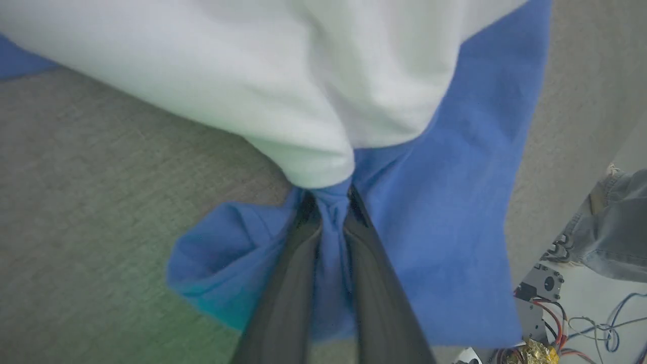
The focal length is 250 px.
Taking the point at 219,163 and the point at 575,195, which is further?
the point at 575,195

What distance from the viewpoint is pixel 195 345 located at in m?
0.09

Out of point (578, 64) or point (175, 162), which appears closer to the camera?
point (175, 162)

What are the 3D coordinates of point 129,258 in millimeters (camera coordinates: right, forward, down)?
(-62, 78, 28)

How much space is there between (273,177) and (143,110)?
0.04 meters

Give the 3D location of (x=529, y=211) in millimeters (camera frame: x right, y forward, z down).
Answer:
(117, 137, 22)

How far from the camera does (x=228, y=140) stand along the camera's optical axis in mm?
83

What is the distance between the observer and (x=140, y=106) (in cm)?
7.6

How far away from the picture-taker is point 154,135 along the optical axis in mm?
77

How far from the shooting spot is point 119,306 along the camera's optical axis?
78mm

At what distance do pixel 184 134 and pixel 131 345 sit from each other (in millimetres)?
74

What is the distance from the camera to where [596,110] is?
0.14m

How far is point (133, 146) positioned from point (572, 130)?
214 mm

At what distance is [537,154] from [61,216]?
0.21 metres

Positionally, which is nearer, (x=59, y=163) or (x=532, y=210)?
(x=59, y=163)

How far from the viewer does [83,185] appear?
0.238ft

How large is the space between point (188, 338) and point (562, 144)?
0.677 ft

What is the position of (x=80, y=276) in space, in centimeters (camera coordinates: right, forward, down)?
(-7.6, 7.4, 3.3)

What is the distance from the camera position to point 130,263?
78 mm

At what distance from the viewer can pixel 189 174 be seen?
0.08 metres
